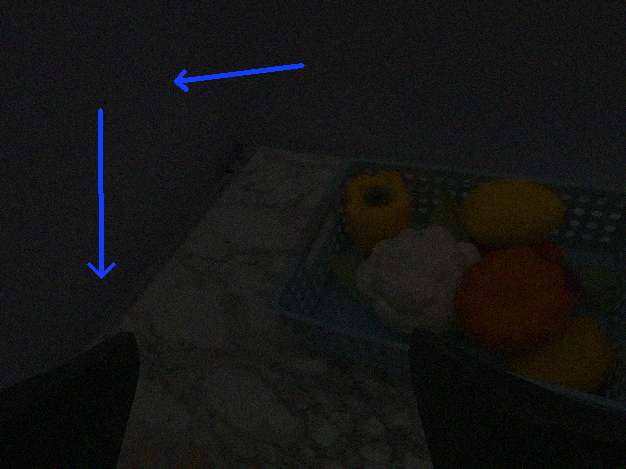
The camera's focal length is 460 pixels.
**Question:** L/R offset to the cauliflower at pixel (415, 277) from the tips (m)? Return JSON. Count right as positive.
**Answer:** {"right_m": 0.117}

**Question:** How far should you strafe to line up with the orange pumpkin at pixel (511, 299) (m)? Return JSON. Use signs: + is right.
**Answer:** {"right_m": 0.169}

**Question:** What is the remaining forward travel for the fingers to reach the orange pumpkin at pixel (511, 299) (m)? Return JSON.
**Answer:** {"answer_m": 0.123}

